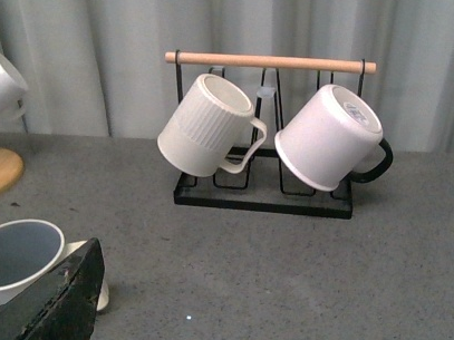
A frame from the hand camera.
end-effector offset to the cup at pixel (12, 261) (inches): left by 8.3, down by 8.3, forward by 8.3
